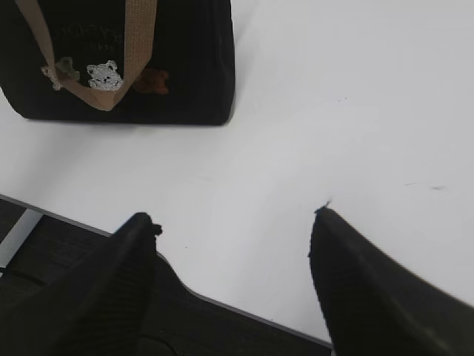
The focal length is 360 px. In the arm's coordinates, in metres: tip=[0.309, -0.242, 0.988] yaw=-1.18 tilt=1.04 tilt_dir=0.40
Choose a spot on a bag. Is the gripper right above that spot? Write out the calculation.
Bag: at (178, 67)
Where the gripper would land: (236, 348)
Gap right in the image ≈ -0.052 m
Gap up in the image ≈ 0.240 m
Image right, in the arm's axes = (cos(yaw), sin(yaw)) = (cos(-1.18), sin(-1.18)) = (0.381, -0.925)
Image up, in the arm's axes = (-sin(yaw), cos(yaw)) = (0.925, 0.381)
Move = gap right × image right + gap up × image up = -0.052 × (0.381, -0.925) + 0.240 × (0.925, 0.381) = (0.202, 0.140) m
New position = tip + move = (0.309, -0.242) + (0.202, 0.140) = (0.511, -0.102) m
Distance to move = √(0.202² + 0.140²) = 0.246 m
Lined up (within 0.02 m)? 0.246 ≥ 0.02, so no
